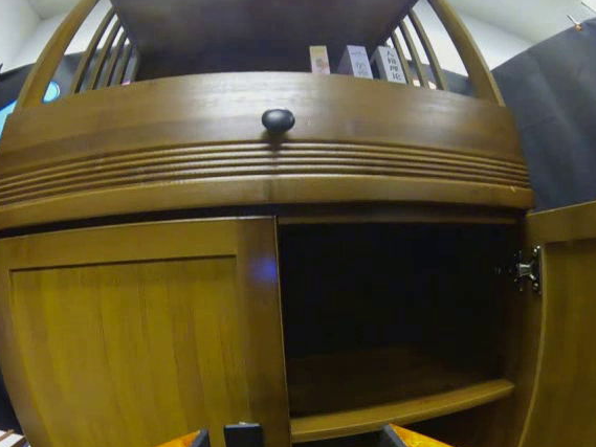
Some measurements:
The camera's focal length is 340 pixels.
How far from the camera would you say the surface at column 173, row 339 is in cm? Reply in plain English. Relative to the camera, the surface at column 173, row 339 sits at a depth of 23.4 centimeters.
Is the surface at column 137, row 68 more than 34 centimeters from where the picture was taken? Yes
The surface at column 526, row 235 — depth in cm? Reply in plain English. Looking through the camera, the surface at column 526, row 235 is about 29.6 centimeters away.
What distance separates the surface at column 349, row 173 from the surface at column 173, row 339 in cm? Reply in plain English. The estimated distance from the surface at column 173, row 339 to the surface at column 349, row 173 is 20.9 centimeters.
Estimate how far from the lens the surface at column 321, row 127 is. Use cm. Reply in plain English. The camera sees the surface at column 321, row 127 at a depth of 28.2 centimeters.
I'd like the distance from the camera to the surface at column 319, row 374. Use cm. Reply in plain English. From the lens, the surface at column 319, row 374 is about 39.2 centimeters away.
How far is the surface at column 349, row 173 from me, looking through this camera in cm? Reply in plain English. The surface at column 349, row 173 is at a depth of 27.6 centimeters.
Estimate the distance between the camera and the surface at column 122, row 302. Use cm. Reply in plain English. The image puts the surface at column 122, row 302 at a depth of 22.8 centimeters.
